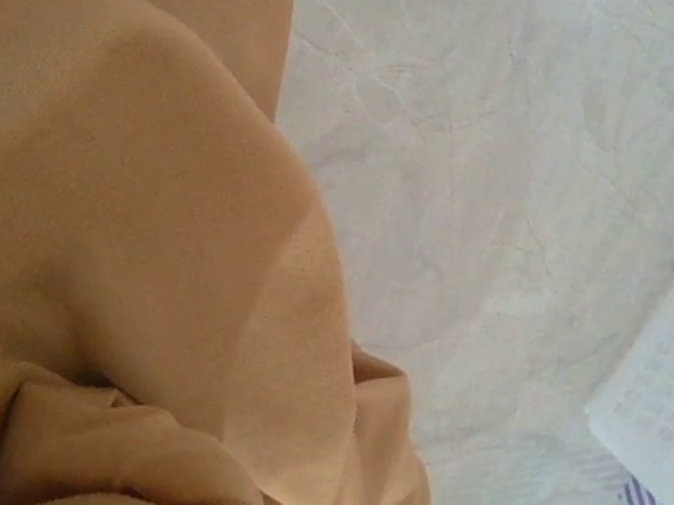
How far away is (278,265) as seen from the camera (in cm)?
14.2

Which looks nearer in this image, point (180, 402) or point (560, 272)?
point (180, 402)

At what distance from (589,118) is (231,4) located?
19.3cm

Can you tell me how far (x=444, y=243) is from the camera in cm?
25.6

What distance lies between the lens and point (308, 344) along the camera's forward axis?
6.03 inches

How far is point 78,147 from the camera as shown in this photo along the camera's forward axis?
109 millimetres

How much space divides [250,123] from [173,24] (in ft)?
0.074

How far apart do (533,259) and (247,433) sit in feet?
0.643

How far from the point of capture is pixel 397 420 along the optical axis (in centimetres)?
20.1

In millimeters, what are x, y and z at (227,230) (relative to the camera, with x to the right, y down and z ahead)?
(-21, -4, 133)

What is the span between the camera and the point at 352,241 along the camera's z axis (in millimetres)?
219

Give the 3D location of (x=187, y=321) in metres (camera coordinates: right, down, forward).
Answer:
(-0.028, 0.013, 0.132)

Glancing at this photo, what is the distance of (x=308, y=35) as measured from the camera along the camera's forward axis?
175mm

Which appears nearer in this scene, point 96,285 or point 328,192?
point 96,285

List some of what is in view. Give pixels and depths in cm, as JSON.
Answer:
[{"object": "tan cloth", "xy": [11, 190], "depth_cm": 10.3}]

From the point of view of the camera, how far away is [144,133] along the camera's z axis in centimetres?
11.7

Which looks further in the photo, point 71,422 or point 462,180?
point 462,180

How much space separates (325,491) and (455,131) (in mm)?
122
